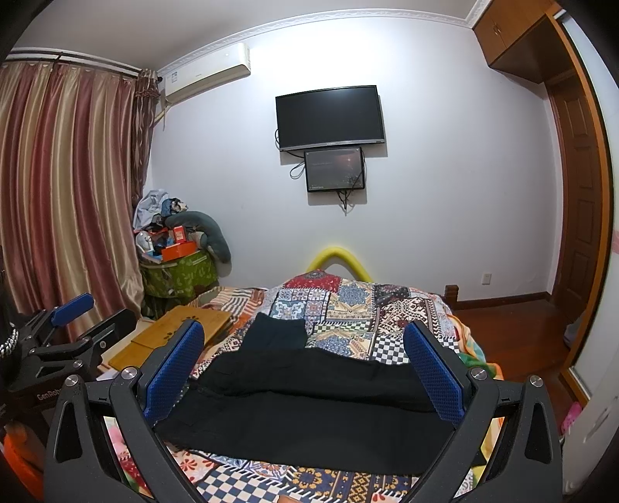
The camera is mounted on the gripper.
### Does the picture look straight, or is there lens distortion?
Wide-angle distortion, with curved edges.

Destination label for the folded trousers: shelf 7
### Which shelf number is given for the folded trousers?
The folded trousers should go on shelf 7.

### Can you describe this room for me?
This is a bedroom with pale walls, striped curtains on the left and a brown wooden door on the right. A bed with a colourful patchwork cover has dark clothing laid across it, and two black screens hang on the wall beyond. Robot grippers with blue pads reach in from the bottom of the view.

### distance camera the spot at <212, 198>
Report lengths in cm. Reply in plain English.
Its depth is about 182.8 centimetres.

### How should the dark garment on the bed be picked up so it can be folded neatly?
Grip its edge and lift gently.

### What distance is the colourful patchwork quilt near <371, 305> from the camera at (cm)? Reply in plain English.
The camera is 85.7 centimetres from the colourful patchwork quilt near <371, 305>.

